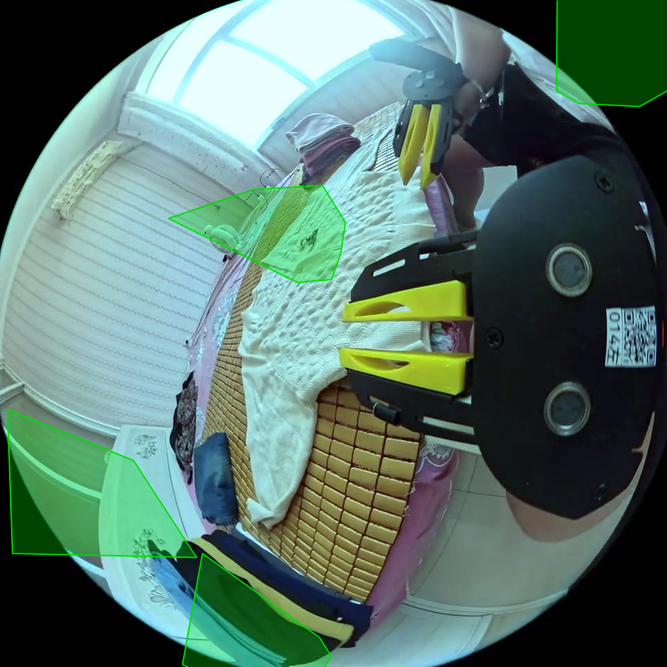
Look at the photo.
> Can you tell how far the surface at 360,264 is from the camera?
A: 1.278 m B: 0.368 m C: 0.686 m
B
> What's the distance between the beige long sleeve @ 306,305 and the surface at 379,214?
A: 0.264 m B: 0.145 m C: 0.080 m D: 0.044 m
A
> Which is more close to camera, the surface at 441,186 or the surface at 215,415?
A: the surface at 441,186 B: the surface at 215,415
A
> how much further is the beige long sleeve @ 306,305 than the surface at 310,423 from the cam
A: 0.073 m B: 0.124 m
B
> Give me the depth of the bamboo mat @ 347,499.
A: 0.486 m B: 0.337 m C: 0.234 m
C
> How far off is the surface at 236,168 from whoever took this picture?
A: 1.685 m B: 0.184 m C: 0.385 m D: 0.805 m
A
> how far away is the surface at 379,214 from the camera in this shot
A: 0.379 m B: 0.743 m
A
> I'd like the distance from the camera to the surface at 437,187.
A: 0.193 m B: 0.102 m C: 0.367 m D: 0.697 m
C
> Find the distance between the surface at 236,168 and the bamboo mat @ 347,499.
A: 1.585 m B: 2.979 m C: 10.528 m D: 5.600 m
B
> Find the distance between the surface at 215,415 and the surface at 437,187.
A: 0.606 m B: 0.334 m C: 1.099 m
C
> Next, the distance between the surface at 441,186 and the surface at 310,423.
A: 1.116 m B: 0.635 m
B
